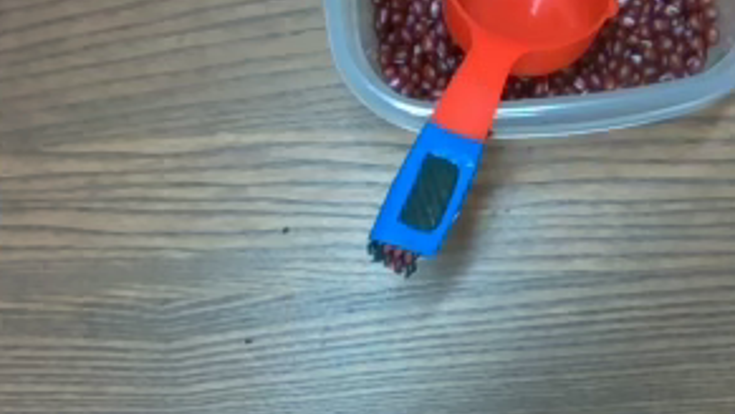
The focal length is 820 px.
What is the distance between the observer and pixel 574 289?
347 millimetres

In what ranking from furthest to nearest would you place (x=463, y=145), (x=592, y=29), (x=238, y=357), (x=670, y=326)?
(x=238, y=357) → (x=670, y=326) → (x=592, y=29) → (x=463, y=145)

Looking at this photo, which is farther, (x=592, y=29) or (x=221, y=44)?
(x=221, y=44)

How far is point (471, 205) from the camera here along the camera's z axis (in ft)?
1.169

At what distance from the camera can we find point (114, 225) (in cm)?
37.8

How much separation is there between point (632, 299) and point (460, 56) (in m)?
0.125

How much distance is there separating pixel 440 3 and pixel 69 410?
242mm

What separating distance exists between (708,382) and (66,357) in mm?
281

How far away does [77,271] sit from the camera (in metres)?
0.378

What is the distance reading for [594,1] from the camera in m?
0.314

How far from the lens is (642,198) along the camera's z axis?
1.138 ft

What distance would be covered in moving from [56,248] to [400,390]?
0.556 feet

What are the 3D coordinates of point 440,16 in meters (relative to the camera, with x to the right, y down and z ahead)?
(0.030, -0.077, 0.331)

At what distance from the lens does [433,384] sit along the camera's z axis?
351 millimetres

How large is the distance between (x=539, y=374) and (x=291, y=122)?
0.155 m

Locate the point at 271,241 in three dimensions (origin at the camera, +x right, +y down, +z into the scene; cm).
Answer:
(-4.2, 1.5, 36.7)

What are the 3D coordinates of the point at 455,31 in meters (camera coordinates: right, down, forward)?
(0.033, -0.065, 0.305)

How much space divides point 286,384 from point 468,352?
0.265ft

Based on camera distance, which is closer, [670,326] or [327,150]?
[670,326]

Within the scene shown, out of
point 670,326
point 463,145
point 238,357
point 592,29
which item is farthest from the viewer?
point 238,357

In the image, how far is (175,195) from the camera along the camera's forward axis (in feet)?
1.232

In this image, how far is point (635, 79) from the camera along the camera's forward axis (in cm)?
32.0
